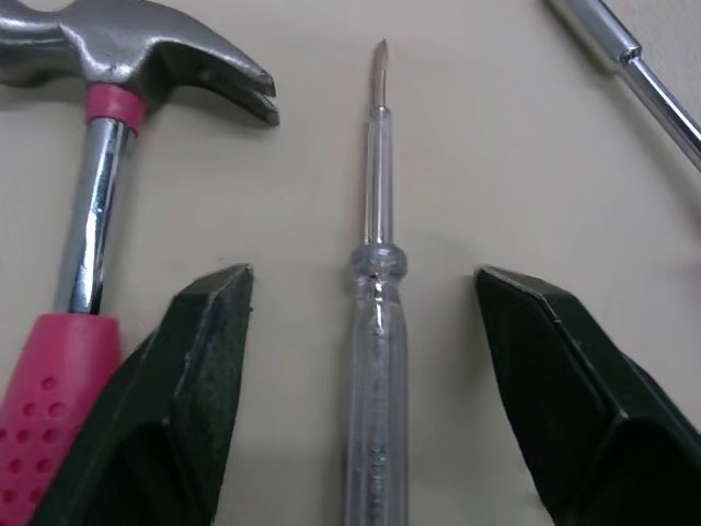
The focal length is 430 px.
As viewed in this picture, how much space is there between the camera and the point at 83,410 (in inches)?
3.07

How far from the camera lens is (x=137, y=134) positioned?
4.14 inches

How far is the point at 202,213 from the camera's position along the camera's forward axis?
0.346 feet

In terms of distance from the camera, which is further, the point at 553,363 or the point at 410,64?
the point at 410,64

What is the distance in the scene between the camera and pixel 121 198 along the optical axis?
0.324 ft

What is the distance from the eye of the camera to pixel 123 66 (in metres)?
0.096

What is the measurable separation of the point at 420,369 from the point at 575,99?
0.296 ft

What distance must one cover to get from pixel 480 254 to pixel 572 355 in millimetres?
46

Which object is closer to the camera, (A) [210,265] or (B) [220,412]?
(B) [220,412]

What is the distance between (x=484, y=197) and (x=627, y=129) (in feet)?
0.158

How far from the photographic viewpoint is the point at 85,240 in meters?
0.090

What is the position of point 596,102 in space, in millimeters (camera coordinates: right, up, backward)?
(70, 46, -121)

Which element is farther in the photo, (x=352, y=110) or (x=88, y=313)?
(x=352, y=110)

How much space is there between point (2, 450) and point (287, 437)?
5.1 centimetres

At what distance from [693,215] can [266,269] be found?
4.37 inches

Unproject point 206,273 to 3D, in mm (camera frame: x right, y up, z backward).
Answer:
(-34, -2, -101)

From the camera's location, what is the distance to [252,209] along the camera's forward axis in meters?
0.107

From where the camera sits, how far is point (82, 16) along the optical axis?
98 millimetres

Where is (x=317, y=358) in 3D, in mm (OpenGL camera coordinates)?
(-8, -21, -96)

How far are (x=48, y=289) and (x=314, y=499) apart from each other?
0.246 ft

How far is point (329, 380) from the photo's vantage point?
0.094m
